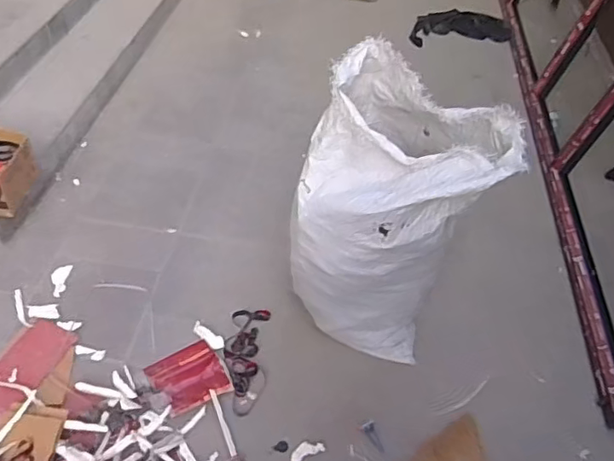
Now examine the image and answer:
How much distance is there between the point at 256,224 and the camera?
2.085m

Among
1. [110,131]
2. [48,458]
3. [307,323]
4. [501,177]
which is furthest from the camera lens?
[110,131]

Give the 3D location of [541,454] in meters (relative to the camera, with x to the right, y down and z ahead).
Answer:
(0.715, 0.684, 1.748)

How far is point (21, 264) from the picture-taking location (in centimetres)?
203.5

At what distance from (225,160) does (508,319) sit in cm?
129.9

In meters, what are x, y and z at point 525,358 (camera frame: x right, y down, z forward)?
(0.737, 0.432, 1.928)

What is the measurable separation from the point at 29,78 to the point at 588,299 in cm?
249.5

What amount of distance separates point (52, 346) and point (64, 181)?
0.797 m

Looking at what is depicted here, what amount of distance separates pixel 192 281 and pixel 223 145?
29.43 inches

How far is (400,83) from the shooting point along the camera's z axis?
1.539 m

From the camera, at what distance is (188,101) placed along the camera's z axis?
9.112 feet

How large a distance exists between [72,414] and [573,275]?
1791 millimetres

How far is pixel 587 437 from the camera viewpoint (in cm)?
177.6

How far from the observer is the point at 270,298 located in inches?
78.26

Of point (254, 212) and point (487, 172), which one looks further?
point (254, 212)

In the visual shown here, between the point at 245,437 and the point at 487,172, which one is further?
the point at 245,437

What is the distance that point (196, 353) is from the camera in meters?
1.819

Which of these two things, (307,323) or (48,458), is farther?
(307,323)

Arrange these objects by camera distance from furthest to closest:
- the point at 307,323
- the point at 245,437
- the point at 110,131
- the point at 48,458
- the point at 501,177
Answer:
the point at 110,131 > the point at 307,323 > the point at 245,437 > the point at 48,458 > the point at 501,177

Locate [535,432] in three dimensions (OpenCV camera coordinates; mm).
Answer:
(710, 626, 1775)

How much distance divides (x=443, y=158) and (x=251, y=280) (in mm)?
903

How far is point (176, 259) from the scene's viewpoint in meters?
2.068

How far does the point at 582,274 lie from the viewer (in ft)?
7.093
